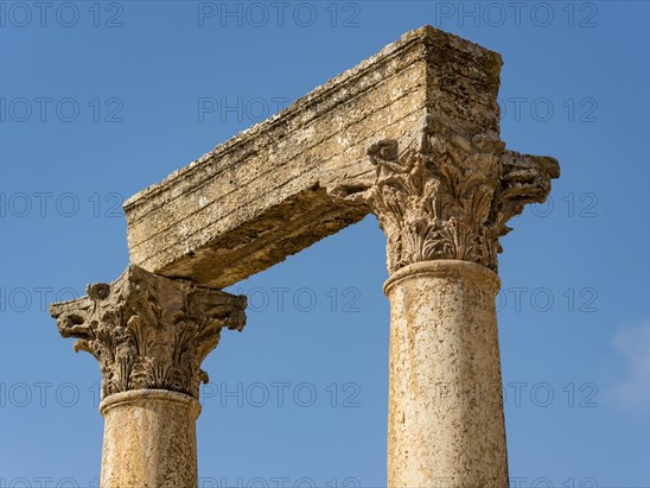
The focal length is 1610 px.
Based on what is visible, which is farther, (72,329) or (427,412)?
(72,329)

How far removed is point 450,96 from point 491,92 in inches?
30.9

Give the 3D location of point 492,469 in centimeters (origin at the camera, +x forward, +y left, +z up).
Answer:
(1778, -185, -248)

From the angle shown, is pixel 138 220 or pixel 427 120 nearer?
pixel 427 120

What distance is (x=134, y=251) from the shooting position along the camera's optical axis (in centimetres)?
2473

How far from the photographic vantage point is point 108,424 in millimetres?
23948

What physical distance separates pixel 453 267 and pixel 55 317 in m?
8.46

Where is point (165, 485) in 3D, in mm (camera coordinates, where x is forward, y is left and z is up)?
(23126, 2290, -3456)

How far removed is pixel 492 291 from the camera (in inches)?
751

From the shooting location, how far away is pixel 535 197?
19.8 m

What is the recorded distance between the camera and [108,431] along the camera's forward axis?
23870 mm

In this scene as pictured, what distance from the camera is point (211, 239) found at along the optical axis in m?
22.9

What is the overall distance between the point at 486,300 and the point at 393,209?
159cm

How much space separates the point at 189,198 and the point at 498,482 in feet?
25.9

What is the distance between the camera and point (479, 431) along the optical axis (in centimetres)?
1792

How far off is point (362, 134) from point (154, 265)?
197 inches

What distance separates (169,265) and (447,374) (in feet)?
22.4

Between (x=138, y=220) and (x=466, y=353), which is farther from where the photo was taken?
(x=138, y=220)

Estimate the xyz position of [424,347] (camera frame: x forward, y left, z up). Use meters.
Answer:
(18.34, -1.13, -1.17)

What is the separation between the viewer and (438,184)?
19.0m

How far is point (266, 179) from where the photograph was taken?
72.5ft
